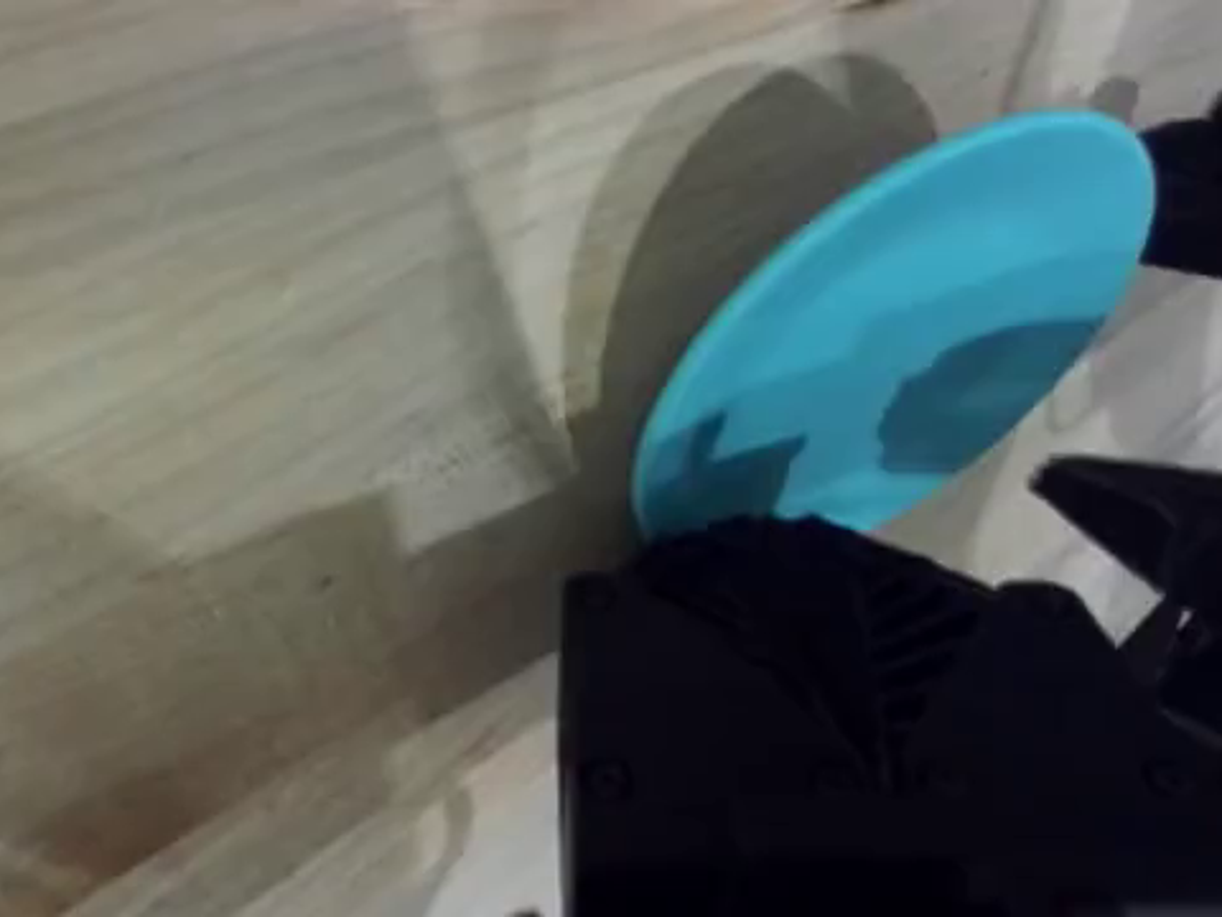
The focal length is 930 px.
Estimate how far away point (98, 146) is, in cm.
10.3
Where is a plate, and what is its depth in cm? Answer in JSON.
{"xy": [902, 332], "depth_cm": 19.0}
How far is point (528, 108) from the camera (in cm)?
13.7
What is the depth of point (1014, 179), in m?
0.16
